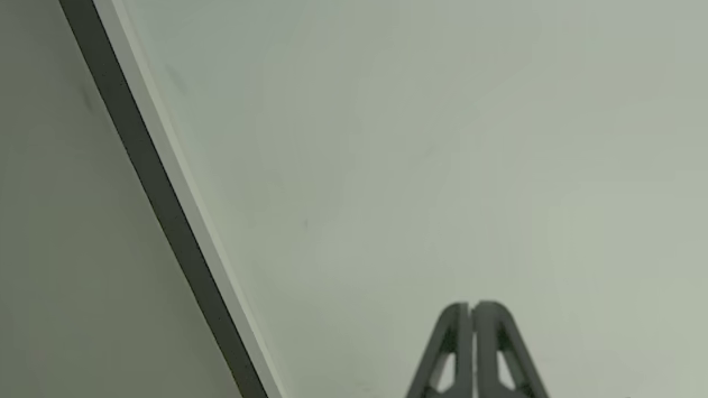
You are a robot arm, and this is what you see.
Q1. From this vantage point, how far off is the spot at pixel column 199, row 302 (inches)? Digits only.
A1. 32

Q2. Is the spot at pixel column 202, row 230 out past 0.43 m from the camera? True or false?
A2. True.

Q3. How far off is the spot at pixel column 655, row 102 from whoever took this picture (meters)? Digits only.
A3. 0.55

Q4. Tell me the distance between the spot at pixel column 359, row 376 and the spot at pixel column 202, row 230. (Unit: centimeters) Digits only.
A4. 30

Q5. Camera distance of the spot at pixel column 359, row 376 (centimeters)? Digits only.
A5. 79

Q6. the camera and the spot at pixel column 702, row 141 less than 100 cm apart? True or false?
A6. True.

